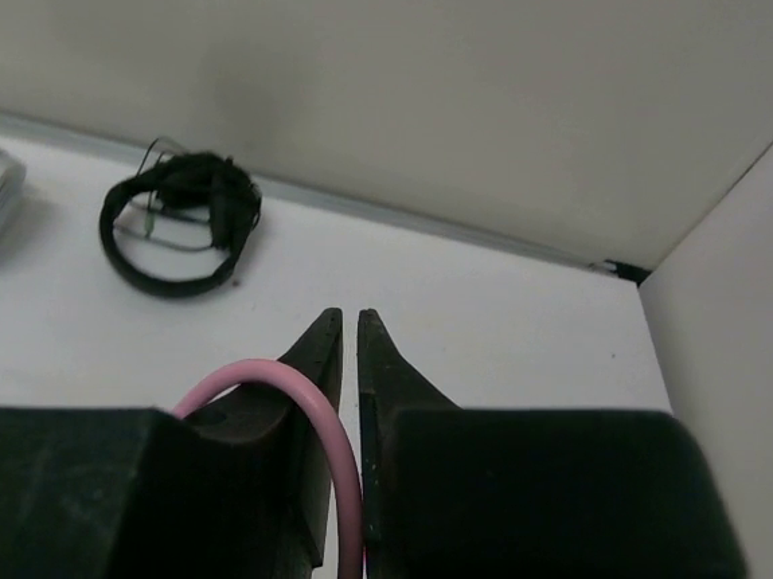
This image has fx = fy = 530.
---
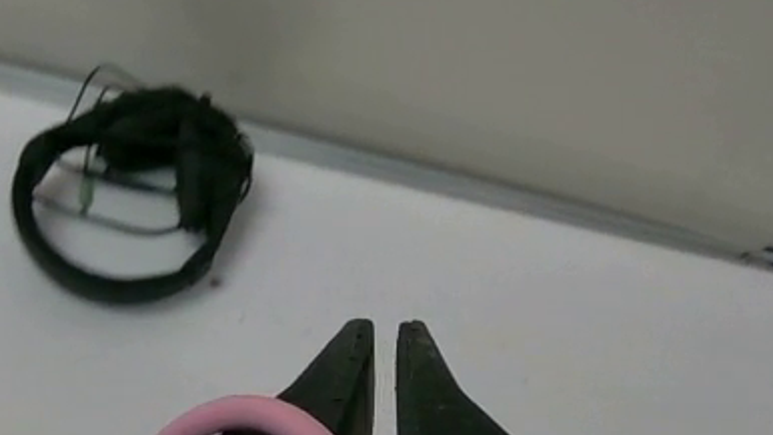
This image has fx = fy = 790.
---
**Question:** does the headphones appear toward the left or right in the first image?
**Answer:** left

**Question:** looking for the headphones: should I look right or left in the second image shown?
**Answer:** left

